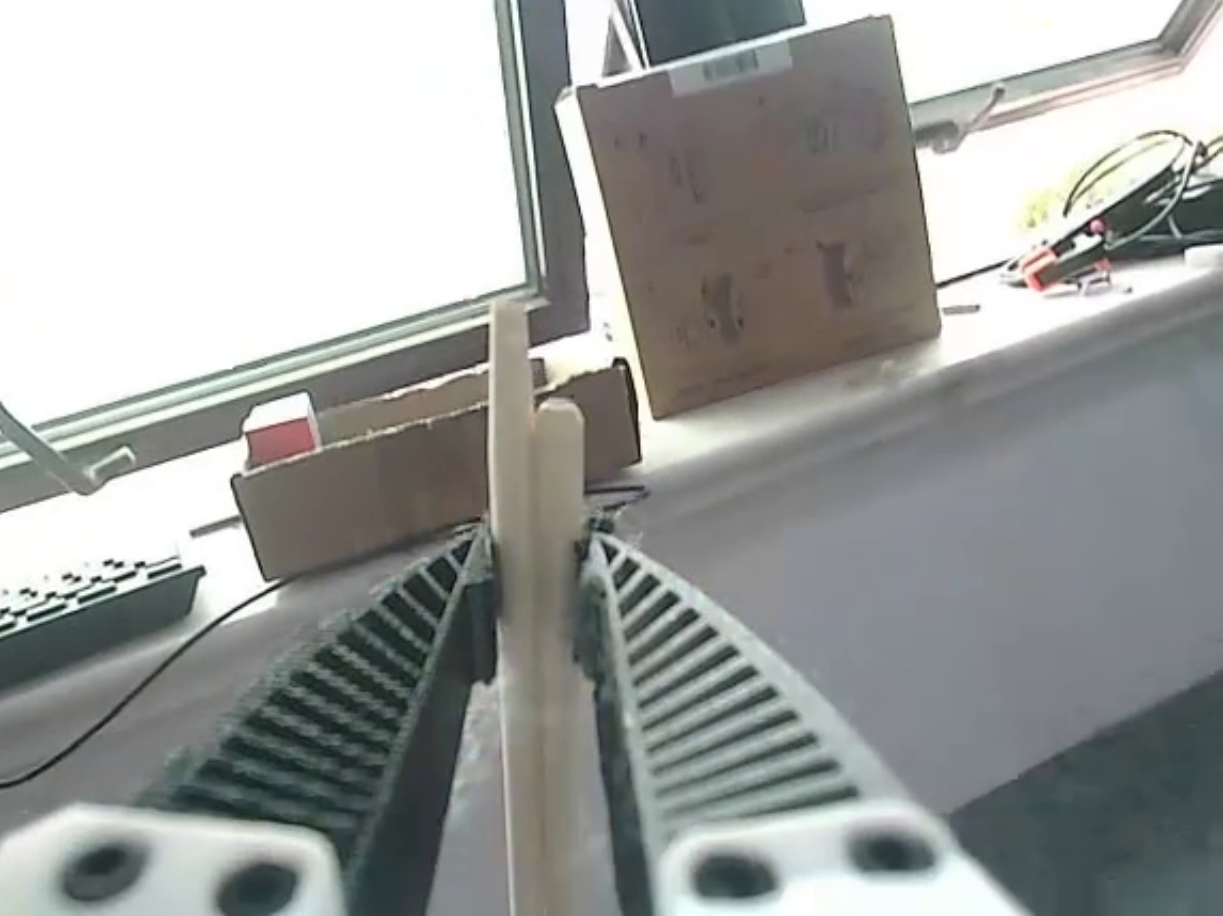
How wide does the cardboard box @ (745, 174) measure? roughly 183 mm
